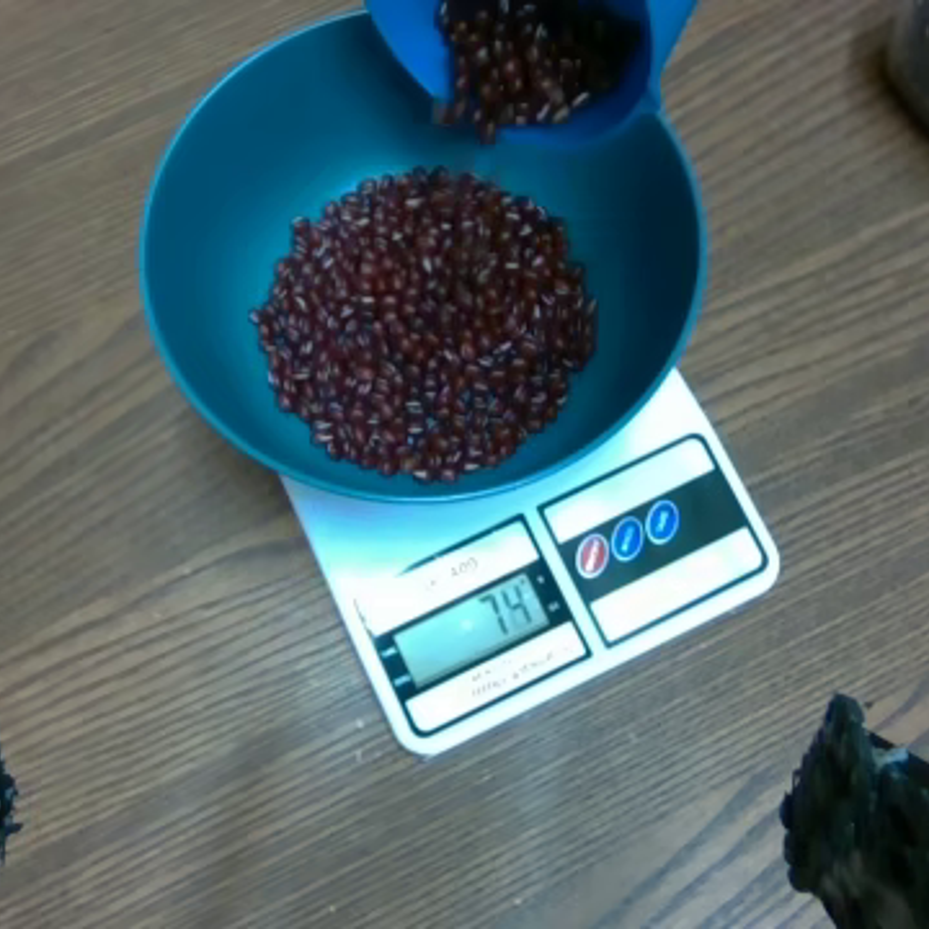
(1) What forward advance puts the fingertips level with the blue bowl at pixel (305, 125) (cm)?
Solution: 24.6cm
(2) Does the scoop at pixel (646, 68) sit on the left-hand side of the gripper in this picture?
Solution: no
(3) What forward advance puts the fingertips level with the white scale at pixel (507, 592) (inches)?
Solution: 7.0in
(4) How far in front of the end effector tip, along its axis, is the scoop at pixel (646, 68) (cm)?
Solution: 19.3cm
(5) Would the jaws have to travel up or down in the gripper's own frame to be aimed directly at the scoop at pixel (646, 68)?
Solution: up
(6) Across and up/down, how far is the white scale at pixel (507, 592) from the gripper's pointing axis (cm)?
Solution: right: 3.3cm / down: 9.9cm
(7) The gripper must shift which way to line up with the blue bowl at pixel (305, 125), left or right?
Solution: left
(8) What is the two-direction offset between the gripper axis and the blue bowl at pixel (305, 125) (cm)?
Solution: left: 3.9cm / up: 5.0cm
